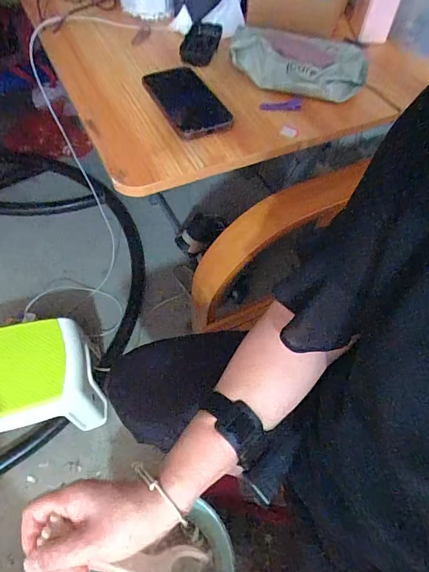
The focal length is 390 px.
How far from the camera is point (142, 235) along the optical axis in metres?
1.197

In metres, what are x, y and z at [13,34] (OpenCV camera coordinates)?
(-0.706, -0.884, 1.373)

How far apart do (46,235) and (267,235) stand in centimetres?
100.0

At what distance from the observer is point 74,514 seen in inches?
12.48

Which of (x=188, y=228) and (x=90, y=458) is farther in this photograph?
(x=188, y=228)

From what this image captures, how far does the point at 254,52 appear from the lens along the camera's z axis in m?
0.573

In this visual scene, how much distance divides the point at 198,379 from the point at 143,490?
0.272 m

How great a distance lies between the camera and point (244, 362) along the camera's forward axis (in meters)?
0.391

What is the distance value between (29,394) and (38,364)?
0.220 feet

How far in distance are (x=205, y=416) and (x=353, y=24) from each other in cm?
69.4

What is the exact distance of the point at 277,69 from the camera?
577 millimetres

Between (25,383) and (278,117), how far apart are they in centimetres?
70.2

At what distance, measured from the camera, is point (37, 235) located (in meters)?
1.338

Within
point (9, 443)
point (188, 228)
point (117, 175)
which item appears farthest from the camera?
point (188, 228)

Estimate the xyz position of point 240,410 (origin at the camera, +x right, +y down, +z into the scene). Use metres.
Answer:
(0.024, 0.116, 0.365)

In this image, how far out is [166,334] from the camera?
1.129m

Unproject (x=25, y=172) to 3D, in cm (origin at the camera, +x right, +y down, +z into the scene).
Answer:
(-67.8, -40.6, 140.5)

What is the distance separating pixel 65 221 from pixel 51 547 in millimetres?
1193

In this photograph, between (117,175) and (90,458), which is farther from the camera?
(90,458)

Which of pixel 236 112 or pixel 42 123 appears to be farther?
pixel 42 123

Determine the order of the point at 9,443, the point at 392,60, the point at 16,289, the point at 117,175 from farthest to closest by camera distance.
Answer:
the point at 16,289 → the point at 9,443 → the point at 392,60 → the point at 117,175

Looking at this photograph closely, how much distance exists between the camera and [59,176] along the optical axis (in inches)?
57.75

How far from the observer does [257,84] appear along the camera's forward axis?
0.578m
